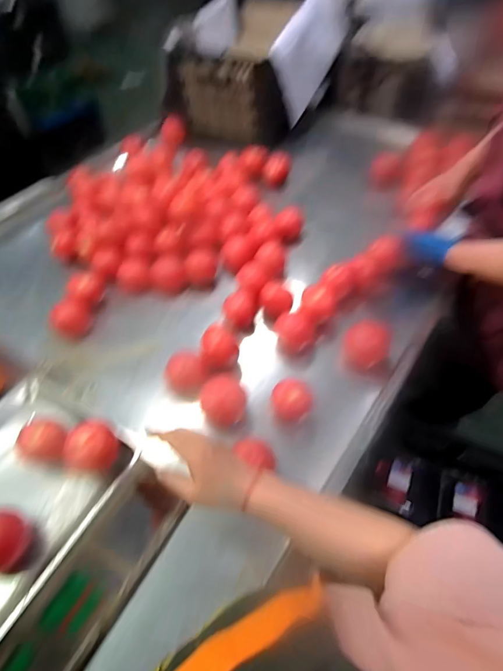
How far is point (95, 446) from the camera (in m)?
0.494
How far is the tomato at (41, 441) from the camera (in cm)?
52.6
